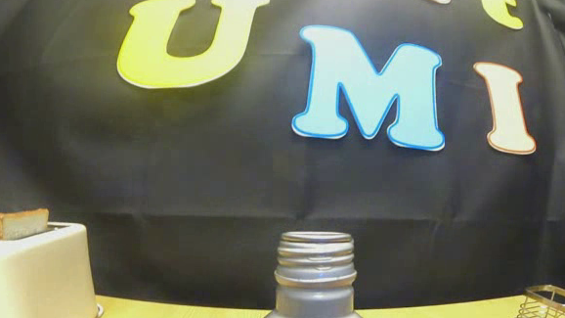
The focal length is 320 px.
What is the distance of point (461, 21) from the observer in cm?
72.6

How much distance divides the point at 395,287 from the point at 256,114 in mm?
448

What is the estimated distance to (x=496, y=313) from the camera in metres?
0.384

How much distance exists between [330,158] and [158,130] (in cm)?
31.2

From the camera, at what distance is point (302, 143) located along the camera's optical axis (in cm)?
57.0

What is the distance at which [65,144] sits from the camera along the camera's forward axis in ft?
1.718

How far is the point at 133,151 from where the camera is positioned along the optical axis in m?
0.534

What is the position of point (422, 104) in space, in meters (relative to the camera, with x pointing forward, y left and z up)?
(0.626, -0.286, 0.146)

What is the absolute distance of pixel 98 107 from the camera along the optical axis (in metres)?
0.544

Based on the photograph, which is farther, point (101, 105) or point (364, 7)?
point (364, 7)

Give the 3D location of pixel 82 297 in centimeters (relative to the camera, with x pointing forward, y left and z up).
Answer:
(31.4, 26.3, -17.9)

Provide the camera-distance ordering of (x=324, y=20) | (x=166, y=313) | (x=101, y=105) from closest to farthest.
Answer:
(x=166, y=313)
(x=101, y=105)
(x=324, y=20)

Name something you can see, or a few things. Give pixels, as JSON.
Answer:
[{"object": "white toaster", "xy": [22, 298]}]

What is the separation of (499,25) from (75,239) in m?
1.180

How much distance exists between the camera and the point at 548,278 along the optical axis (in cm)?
59.3

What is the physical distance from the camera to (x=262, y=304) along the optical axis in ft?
1.631

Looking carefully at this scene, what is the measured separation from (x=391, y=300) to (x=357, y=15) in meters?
0.712

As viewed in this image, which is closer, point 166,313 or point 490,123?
point 166,313
